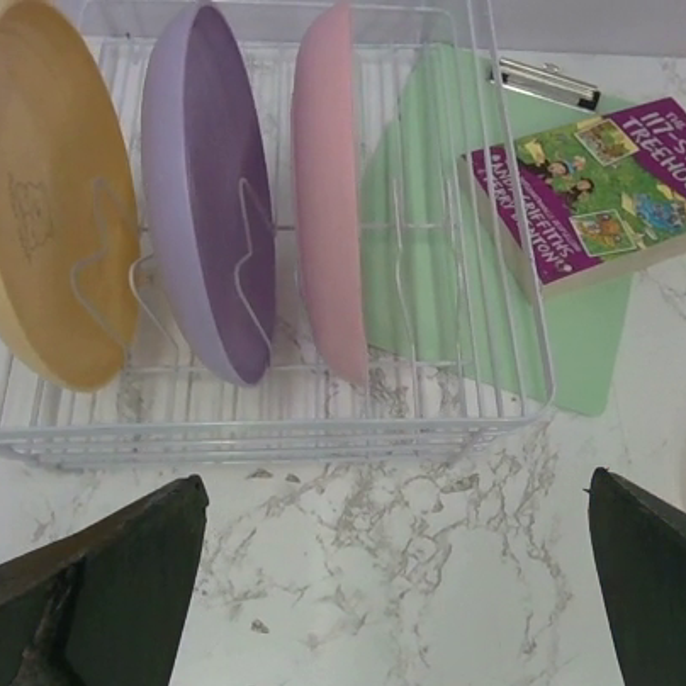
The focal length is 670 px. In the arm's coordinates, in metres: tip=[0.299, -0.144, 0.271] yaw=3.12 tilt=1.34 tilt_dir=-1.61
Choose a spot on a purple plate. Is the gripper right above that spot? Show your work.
Purple plate: at (231, 211)
Spot straight below the gripper: (358, 643)
Error right in the picture ≈ -0.083 m
Error up in the picture ≈ 0.220 m
Picture right, in the arm's axes = (cos(yaw), sin(yaw)) = (cos(3.12), sin(3.12)) = (-1.000, 0.022)
Picture up, in the arm's axes = (-sin(yaw), cos(yaw)) = (-0.022, -1.000)
Move = error right · picture right + error up · picture up = -0.083 · (-1.000, 0.022) + 0.220 · (-0.022, -1.000) = (0.078, -0.222) m
Target = tip + move = (0.299, -0.144) + (0.078, -0.222) = (0.377, -0.366) m
Distance to move = √(0.078² + (-0.222)²) = 0.235 m
Lined up (within 0.02 m)? 0.235 ≥ 0.02, so no
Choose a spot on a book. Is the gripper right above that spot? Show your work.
Book: at (627, 191)
Spot straight below the gripper: (358, 643)
Error right in the picture ≈ 0.190 m
Error up in the picture ≈ 0.319 m
Picture right, in the arm's axes = (cos(yaw), sin(yaw)) = (cos(3.12), sin(3.12)) = (-1.000, 0.022)
Picture up, in the arm's axes = (-sin(yaw), cos(yaw)) = (-0.022, -1.000)
Move = error right · picture right + error up · picture up = 0.190 · (-1.000, 0.022) + 0.319 · (-0.022, -1.000) = (-0.197, -0.315) m
Target = tip + move = (0.299, -0.144) + (-0.197, -0.315) = (0.102, -0.459) m
Distance to move = √((-0.197)² + (-0.315)²) = 0.372 m
Lined up (within 0.02 m)? 0.372 ≥ 0.02, so no
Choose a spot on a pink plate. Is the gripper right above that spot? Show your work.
Pink plate: at (321, 111)
Spot straight below the gripper: (358, 643)
Error right in the picture ≈ -0.028 m
Error up in the picture ≈ 0.184 m
Picture right, in the arm's axes = (cos(yaw), sin(yaw)) = (cos(3.12), sin(3.12)) = (-1.000, 0.022)
Picture up, in the arm's axes = (-sin(yaw), cos(yaw)) = (-0.022, -1.000)
Move = error right · picture right + error up · picture up = -0.028 · (-1.000, 0.022) + 0.184 · (-0.022, -1.000) = (0.024, -0.185) m
Target = tip + move = (0.299, -0.144) + (0.024, -0.185) = (0.323, -0.329) m
Distance to move = √(0.024² + (-0.185)²) = 0.187 m
Lined up (within 0.02 m)? 0.187 ≥ 0.02, so no
